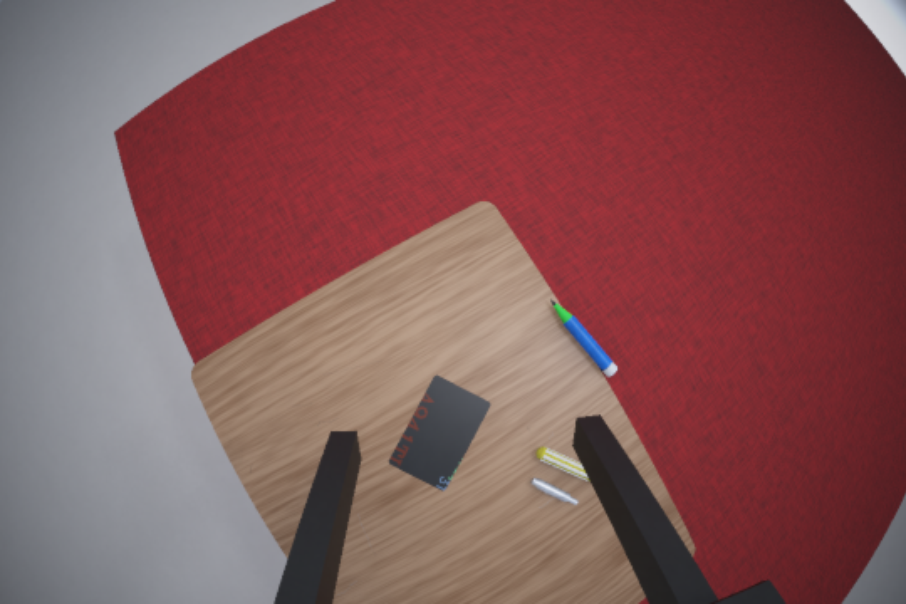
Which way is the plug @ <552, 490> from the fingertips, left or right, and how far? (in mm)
Looks like 89 mm to the right.
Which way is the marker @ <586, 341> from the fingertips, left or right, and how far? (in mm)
Looks like 123 mm to the right.
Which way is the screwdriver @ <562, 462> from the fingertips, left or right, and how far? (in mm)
Looks like 98 mm to the right.
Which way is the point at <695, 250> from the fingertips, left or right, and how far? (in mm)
Looks like 271 mm to the right.
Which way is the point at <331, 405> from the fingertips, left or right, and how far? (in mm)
Looks like 97 mm to the left.
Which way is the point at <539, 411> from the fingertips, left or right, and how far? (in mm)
Looks like 81 mm to the right.
